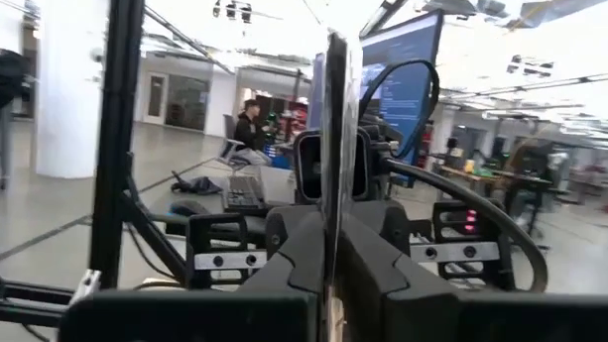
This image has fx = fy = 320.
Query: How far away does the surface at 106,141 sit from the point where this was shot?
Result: 0.440m.
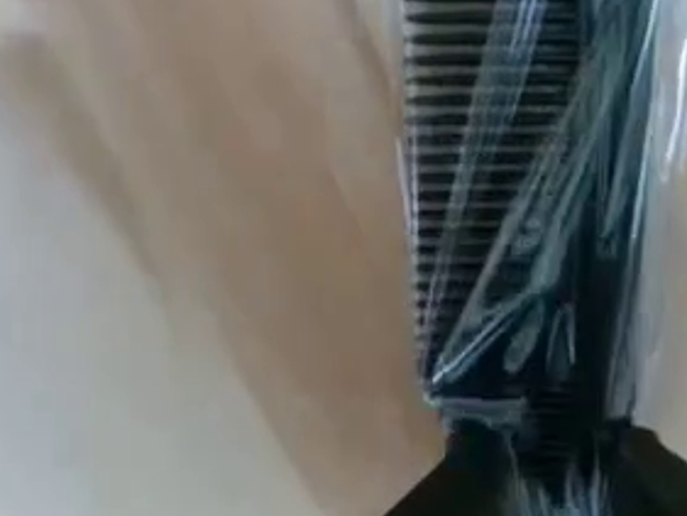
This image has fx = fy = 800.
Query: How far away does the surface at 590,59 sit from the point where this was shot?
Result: 0.092m.
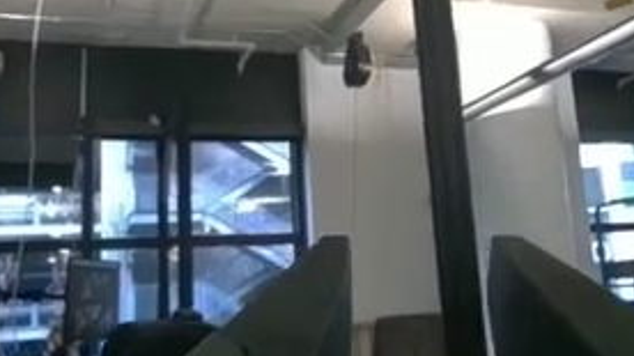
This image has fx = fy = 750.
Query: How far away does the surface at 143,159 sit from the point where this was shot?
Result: 4.723m.
